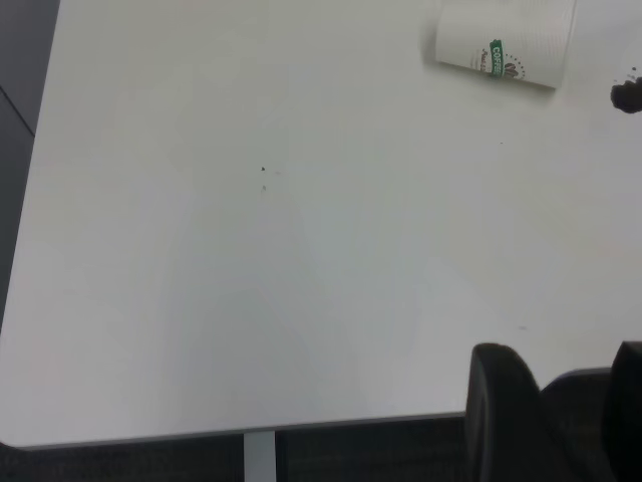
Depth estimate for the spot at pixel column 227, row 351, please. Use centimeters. 48.4 centimeters
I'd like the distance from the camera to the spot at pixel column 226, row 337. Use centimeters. 49.0 centimeters
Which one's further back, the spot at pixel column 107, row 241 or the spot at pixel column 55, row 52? the spot at pixel column 55, row 52
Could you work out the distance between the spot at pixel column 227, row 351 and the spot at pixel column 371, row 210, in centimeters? 17.4 centimeters
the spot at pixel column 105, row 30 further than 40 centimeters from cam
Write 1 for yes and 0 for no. 1
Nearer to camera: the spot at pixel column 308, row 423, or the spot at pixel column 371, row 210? the spot at pixel column 308, row 423
